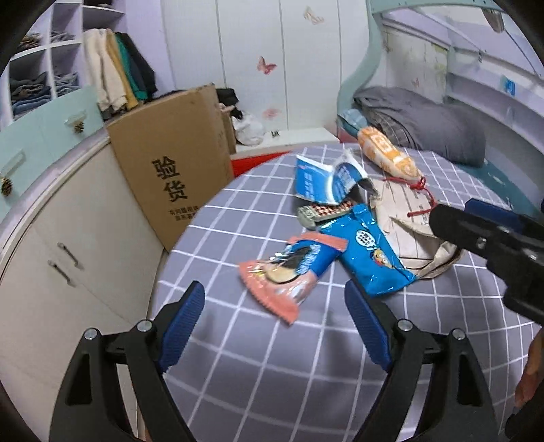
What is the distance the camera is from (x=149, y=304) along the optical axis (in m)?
0.84

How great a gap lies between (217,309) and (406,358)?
0.462 ft

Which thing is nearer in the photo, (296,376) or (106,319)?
(296,376)

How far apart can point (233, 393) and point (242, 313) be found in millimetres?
64

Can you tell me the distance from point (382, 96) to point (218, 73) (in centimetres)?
107.0

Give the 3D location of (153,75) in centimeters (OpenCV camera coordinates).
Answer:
(-69.9, -88.4, 82.2)

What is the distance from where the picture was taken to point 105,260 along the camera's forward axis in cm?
59.4

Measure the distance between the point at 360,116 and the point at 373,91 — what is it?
228mm

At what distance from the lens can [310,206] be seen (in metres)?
0.22

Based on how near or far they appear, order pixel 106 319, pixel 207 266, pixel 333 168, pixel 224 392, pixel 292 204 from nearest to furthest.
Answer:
pixel 224 392 → pixel 207 266 → pixel 292 204 → pixel 333 168 → pixel 106 319

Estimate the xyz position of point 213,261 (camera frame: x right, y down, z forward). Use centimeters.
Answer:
(-5.8, 3.3, 19.3)

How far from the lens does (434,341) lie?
0.189 feet

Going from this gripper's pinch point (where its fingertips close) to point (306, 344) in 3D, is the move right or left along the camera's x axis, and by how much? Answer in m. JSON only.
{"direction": "right", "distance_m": 0.024}

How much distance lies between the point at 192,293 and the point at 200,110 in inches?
28.72

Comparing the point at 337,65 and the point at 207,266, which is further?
the point at 337,65

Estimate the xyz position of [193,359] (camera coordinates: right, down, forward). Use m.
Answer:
(-0.059, 0.098, 0.125)

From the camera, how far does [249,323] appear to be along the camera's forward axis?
0.14 m

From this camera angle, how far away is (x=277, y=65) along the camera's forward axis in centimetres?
107.0

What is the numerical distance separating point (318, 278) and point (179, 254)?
14.3cm

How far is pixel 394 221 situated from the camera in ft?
0.61

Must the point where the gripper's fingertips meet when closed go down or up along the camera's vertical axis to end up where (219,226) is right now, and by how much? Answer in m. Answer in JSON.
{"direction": "up", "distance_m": 0.036}

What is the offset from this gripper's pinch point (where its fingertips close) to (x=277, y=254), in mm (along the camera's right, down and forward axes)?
(4, -11, 53)

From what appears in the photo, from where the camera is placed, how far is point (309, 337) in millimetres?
133

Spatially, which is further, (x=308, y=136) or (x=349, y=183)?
(x=308, y=136)

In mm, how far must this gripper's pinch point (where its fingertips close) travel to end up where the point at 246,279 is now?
34

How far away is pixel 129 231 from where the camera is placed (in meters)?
0.78

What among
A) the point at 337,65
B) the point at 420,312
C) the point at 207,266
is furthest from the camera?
the point at 337,65
